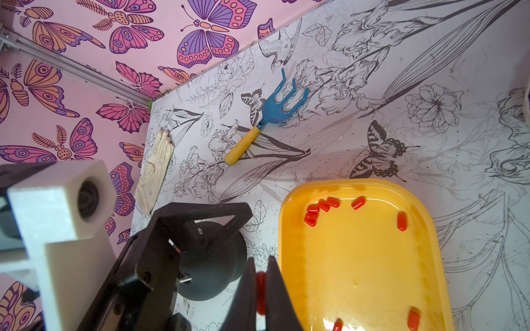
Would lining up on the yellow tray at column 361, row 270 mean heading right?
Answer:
Yes.
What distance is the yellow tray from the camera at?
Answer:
Approximately 24.9 cm.
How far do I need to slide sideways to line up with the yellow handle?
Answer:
Left: 4.5 cm.
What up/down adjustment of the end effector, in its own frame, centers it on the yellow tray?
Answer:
Down: 14.4 cm.
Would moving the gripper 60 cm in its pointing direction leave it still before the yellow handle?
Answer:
No.
